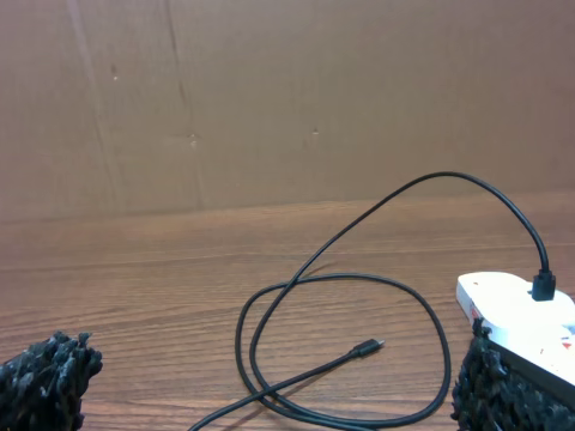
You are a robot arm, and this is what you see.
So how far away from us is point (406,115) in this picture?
Roughly 57.9 centimeters from the viewpoint.
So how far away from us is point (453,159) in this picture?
Roughly 60.3 centimeters from the viewpoint.
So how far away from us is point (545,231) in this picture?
Roughly 49.4 centimeters from the viewpoint.
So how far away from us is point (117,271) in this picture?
Roughly 49.8 centimeters from the viewpoint.
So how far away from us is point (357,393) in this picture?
Roughly 30.5 centimeters from the viewpoint.
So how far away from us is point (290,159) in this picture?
Roughly 61.6 centimeters from the viewpoint.
